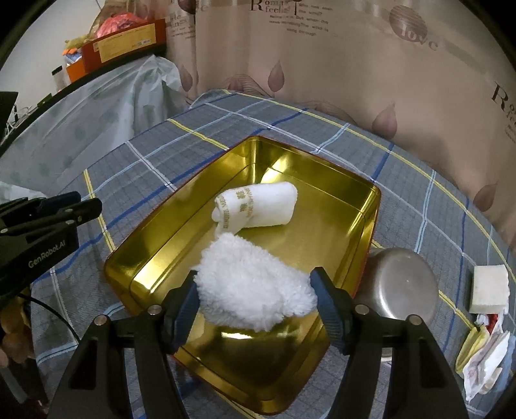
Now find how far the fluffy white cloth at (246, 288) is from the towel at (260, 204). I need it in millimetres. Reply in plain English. distance from the towel at (260, 204) to the fluffy white cloth at (246, 288) is roughly 88 millimetres
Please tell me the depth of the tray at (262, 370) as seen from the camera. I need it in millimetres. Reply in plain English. In camera coordinates, the tray at (262, 370) has a depth of 130 millimetres.
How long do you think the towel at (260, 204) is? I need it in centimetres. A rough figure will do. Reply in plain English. The longest visible dimension of the towel at (260, 204) is 8 centimetres.
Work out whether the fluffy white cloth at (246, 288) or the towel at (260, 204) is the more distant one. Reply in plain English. When the fluffy white cloth at (246, 288) and the towel at (260, 204) are compared by camera distance, the farther is the towel.
